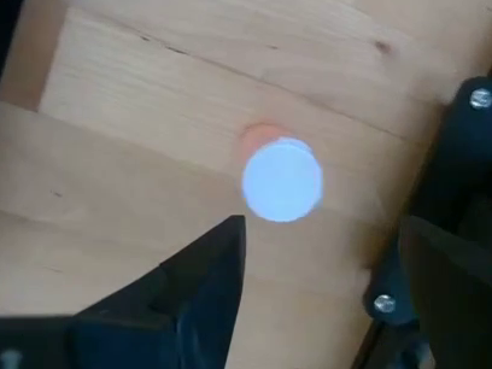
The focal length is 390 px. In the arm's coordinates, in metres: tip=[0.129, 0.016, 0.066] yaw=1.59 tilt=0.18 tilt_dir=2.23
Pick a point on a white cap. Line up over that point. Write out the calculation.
White cap: pixel (282, 171)
Going straight down, the gripper lands at: (315, 199)
Gap right in the picture ~ -0.011 m
Gap up in the picture ~ 0.010 m
Picture right, in the arm's axes = (cos(yaw), sin(yaw)) = (cos(1.59), sin(1.59)) = (-0.019, 1.000)
Picture up, in the arm's axes = (-sin(yaw), cos(yaw)) = (-1.000, -0.019)
Move = gap right * picture right + gap up * picture up = -0.011 * (-0.019, 1.000) + 0.010 * (-1.000, -0.019) = (-0.010, -0.011) m
New position = tip + move = (0.129, 0.016) + (-0.010, -0.011) = (0.119, 0.005) m
Length of the move = sqrt((-0.010)**2 + (-0.011)**2) = 0.015 m
Already lined up (within 0.02 m)? 0.015 < 0.02, so yes
